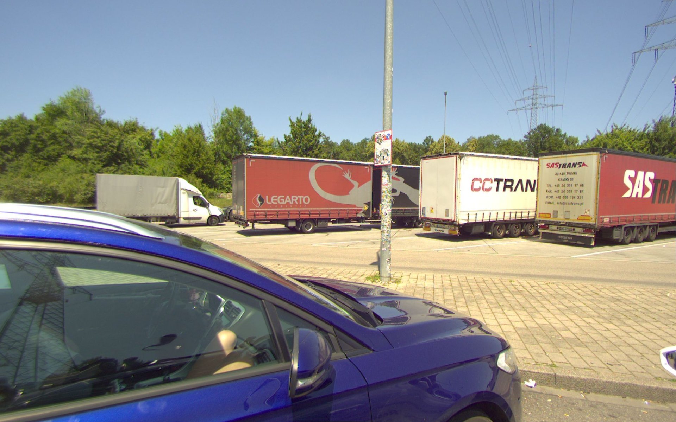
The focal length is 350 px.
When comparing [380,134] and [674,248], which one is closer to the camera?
[380,134]

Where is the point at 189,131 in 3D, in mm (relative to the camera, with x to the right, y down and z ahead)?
(-16429, -8588, 37786)

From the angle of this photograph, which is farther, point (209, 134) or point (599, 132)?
point (209, 134)

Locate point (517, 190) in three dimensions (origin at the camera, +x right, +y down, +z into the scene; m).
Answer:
(9.21, -1.15, 18.10)

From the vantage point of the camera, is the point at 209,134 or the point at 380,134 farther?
the point at 209,134

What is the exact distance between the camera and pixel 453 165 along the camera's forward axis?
15.5 m

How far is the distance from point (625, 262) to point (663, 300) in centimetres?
581

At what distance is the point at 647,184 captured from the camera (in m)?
16.8

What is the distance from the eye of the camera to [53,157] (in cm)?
3979

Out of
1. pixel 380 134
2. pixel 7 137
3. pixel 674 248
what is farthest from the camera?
pixel 7 137

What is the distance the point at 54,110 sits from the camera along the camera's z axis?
4302 centimetres

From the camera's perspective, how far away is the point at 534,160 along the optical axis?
16.1 metres

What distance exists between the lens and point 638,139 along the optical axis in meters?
35.8

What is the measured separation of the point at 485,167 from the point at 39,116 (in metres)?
51.2

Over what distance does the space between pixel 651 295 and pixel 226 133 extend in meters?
40.4

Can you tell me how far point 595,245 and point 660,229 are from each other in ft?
37.1

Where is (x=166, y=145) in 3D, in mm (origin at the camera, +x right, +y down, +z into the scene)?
(-20671, -7803, 41006)

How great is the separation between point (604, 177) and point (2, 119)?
56114 mm

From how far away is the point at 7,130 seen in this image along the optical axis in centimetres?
3740

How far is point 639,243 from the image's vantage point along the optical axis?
15.2 metres

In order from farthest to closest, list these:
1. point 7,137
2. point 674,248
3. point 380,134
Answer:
point 7,137 > point 674,248 > point 380,134

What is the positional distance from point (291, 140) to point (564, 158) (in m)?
33.1

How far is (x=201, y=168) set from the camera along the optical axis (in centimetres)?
3671
